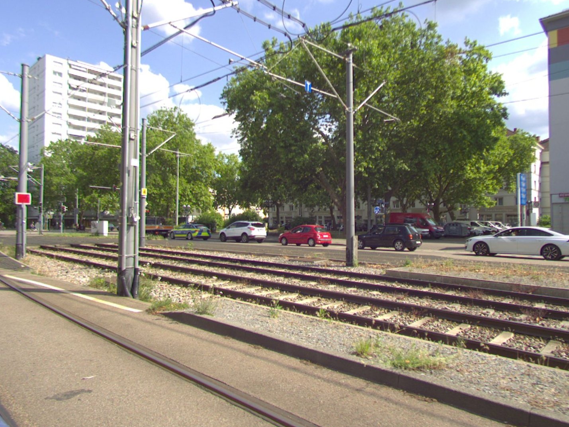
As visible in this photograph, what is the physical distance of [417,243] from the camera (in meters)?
21.5

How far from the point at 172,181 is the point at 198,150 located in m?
11.6

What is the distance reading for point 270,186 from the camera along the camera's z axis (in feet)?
133

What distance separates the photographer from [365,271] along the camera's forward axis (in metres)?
13.0

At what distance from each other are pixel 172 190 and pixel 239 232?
41.3 meters

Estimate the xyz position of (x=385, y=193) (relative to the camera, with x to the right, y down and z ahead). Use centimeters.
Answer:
(935, -178, 3647)

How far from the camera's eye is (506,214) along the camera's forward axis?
74.0 m

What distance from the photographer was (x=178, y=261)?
1581cm

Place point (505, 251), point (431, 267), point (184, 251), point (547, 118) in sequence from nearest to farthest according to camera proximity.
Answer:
point (431, 267), point (505, 251), point (184, 251), point (547, 118)

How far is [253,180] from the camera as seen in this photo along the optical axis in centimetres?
4180

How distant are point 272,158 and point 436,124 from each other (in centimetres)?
1625

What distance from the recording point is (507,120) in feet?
139

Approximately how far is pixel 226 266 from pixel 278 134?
61.3 feet

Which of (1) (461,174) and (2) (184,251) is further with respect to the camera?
(1) (461,174)

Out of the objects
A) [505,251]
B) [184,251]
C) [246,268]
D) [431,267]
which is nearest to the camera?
[431,267]

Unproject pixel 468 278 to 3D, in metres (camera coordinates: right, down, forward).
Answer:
(4.87, 1.68, 10.41)

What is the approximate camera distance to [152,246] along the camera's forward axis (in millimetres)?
24803

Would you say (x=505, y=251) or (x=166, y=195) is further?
(x=166, y=195)

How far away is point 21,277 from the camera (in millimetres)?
10509

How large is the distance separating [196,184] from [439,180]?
44384 millimetres

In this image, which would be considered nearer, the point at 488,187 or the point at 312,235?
the point at 312,235

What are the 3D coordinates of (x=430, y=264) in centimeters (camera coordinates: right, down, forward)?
(517, 174, 1396)

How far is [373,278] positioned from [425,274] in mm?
1441
